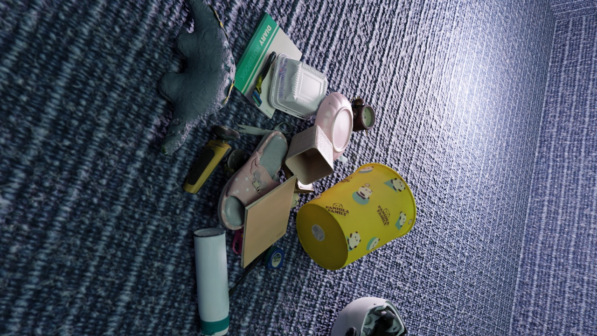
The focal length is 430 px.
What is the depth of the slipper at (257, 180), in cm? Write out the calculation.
Edges: (286, 140), (221, 222)
True size across the view: about 23.0 cm
Size in pixels = sqrt((286 - 221)^2 + (222 - 140)^2) = 105 px
Distance from the camera = focal length * true size / size in pixels = 430 * 23.0 / 105 = 94.2 cm
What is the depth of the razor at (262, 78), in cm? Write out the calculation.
Edges: (273, 51), (256, 105)
True size across the view: about 13.3 cm
Size in pixels = sqrt((273 - 256)^2 + (105 - 51)^2) = 57 px
Distance from the camera = focal length * true size / size in pixels = 430 * 13.3 / 57 = 100.3 cm
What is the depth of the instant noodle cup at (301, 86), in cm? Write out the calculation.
Edges: (273, 71), (326, 95)
True size across the view: about 14.6 cm
Size in pixels = sqrt((326 - 273)^2 + (95 - 71)^2) = 58 px
Distance from the camera = focal length * true size / size in pixels = 430 * 14.6 / 58 = 108.2 cm
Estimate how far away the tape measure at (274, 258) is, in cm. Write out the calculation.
Edges: (274, 245), (274, 269)
True size across the view: about 5.7 cm
Size in pixels = 269 - 245 = 24 px
Distance from the camera = focal length * true size / size in pixels = 430 * 5.7 / 24 = 102.1 cm
